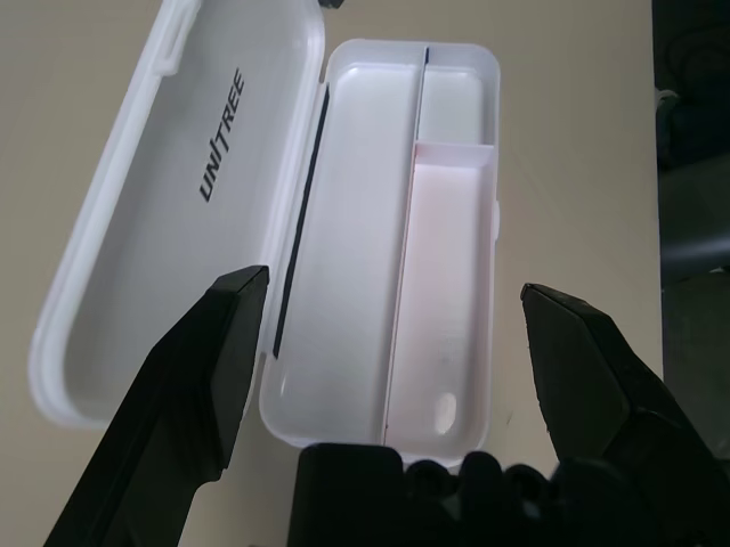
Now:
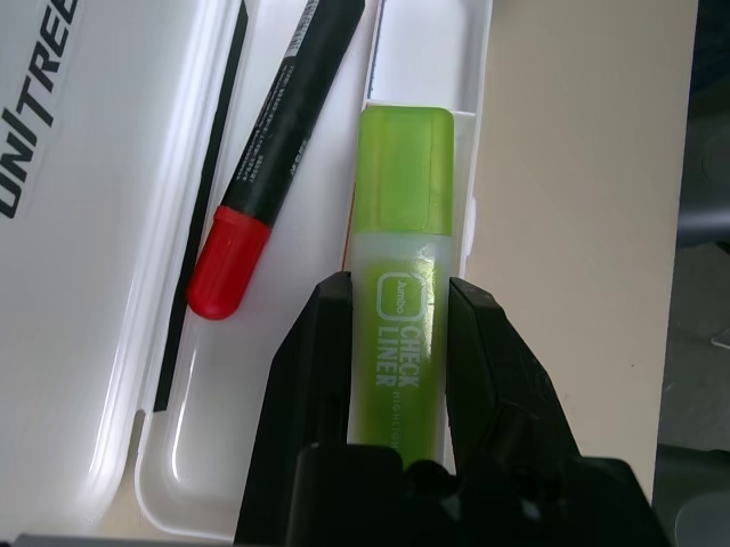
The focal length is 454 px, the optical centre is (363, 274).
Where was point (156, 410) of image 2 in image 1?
[273, 354]
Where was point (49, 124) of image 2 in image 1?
[227, 150]
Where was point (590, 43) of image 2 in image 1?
[574, 95]
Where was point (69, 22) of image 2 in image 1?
[239, 94]
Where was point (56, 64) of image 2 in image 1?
[232, 117]
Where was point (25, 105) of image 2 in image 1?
[219, 138]
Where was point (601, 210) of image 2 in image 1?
[595, 205]
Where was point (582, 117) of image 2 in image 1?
[573, 144]
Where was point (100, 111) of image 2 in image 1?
[249, 146]
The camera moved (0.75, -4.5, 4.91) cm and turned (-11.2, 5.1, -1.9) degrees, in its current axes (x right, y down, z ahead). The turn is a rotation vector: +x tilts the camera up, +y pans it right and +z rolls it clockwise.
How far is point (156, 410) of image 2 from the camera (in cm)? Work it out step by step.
Match in image 1: (273, 354)
Lens distortion: small
Without the rotation = (273, 354) rotated by (11.2, -5.1, 1.9) degrees = (230, 261)
Disparity in y = 261 - 410 = -149 px
Pixels from centre = 261 - 274 = -13 px
Depth = (focal length * move down - pixels from centre * move ahead) / disparity = (454 * (-4.5) - (-13) * 4.91) / (-149) = (-2043 - (-63.83)) / (-149) = -1979.17 / (-149) = 13.3 cm
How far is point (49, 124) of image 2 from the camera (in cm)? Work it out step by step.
Match in image 1: (227, 150)
Lens distortion: small
Without the rotation = (227, 150) rotated by (11.2, -5.1, 1.9) degrees = (175, 36)
Disparity in x = 175 - 49 = 126 px
Pixels from centre = 175 - 363 = -188 px
Depth = (focal length * move right - pixels from centre * move ahead) / disparity = (454 * 0.75 - (-188) * 4.91) / 126 = (340.5 - (-923.08)) / 126 = 1263.58 / 126 = 10.0 cm
